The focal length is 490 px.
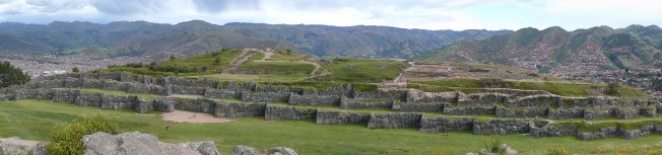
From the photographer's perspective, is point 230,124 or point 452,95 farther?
point 452,95

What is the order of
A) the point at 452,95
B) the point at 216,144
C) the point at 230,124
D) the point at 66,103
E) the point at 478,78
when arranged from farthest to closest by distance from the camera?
the point at 478,78
the point at 452,95
the point at 66,103
the point at 230,124
the point at 216,144

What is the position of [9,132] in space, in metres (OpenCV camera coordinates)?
(-18.16, 3.11, 27.74)

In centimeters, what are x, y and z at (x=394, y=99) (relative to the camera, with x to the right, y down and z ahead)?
(589, 208, 4519)

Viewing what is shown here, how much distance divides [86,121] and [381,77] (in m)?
66.5

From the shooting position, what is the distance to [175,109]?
42541 millimetres

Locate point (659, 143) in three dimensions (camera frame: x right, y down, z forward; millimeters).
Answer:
(20285, 4078, 29864)

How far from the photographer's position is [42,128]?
3086 cm

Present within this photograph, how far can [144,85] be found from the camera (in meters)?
48.0

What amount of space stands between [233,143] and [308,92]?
22.0 metres

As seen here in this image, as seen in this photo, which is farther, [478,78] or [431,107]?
[478,78]

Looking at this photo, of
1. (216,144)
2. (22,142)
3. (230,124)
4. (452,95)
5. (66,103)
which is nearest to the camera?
(22,142)

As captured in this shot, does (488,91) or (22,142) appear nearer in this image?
(22,142)

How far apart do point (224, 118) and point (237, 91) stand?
7495 mm

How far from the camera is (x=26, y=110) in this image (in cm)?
3589

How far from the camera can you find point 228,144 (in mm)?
27252

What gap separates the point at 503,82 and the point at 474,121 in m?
31.9

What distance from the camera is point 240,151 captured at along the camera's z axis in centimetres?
1898

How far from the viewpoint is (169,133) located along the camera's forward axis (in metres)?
30.9

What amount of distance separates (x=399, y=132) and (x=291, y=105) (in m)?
10.9

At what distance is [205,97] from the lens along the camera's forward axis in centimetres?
4501

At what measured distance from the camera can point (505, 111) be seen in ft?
124

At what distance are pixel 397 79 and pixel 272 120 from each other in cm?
3882
